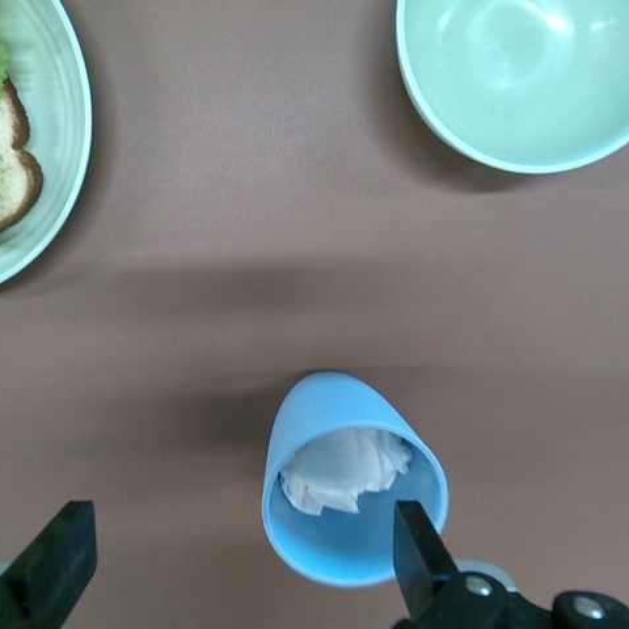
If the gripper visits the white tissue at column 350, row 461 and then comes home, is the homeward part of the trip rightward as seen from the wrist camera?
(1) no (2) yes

(1)

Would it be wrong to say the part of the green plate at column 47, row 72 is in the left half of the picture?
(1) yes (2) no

(2)

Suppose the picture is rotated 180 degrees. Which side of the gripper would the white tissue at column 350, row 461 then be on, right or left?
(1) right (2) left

(2)

